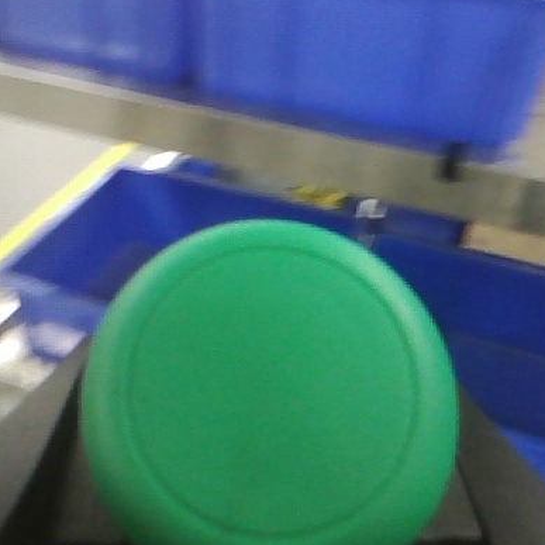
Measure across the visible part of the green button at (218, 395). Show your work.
True size ≈ 4.3 cm
Opposite edges: (82, 395), (456, 395)
Apparent size = 456 − 82 = 374 px
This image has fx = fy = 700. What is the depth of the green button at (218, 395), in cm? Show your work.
Distance = focal length × true size ÷ apparent size = 700 × 4.3 ÷ 374 = 8.0 cm
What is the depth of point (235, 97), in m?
0.719
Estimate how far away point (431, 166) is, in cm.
62.6
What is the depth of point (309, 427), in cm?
7.6
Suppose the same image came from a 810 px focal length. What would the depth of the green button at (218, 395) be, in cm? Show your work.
Distance = focal length × true size ÷ apparent size = 810 × 4.3 ÷ 374 = 9.3 cm
